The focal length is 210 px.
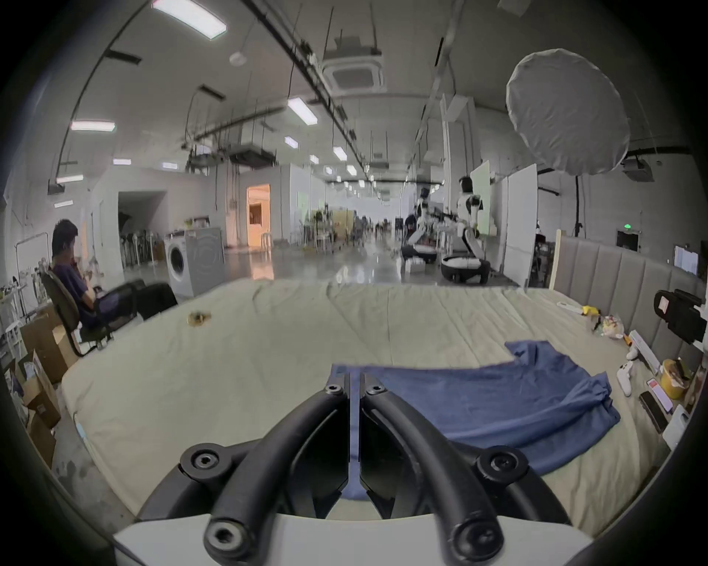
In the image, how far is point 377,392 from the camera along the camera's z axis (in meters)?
0.084

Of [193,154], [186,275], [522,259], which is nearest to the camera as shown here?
[186,275]

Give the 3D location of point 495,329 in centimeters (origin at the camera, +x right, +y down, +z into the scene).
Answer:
(45.6, 14.6, 56.8)

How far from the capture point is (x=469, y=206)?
7.930 feet

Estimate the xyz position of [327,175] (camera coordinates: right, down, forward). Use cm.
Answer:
(-100.9, -414.0, 724.0)

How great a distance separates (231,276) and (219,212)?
174.05 inches

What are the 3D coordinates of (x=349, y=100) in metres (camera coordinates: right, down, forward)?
(-0.137, -5.609, 4.802)

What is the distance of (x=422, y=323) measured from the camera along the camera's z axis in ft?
2.089

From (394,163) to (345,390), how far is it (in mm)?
8576

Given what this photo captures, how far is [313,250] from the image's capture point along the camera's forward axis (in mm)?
5618

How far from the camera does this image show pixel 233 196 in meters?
6.372

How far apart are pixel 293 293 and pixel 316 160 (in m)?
7.981

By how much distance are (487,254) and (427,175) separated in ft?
14.646

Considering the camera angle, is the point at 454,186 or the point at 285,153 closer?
the point at 454,186

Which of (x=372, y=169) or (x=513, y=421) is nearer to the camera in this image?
(x=513, y=421)

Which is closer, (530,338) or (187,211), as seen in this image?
(530,338)

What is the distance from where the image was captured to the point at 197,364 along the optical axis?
1.275ft

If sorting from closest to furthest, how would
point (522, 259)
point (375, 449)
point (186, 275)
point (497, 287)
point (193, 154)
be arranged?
1. point (375, 449)
2. point (497, 287)
3. point (186, 275)
4. point (522, 259)
5. point (193, 154)

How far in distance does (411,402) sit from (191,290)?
99.18 inches

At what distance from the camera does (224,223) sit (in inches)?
245.48

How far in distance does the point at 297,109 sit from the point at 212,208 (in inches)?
193.52

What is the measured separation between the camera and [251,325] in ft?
1.956

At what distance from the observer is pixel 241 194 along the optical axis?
6.499m
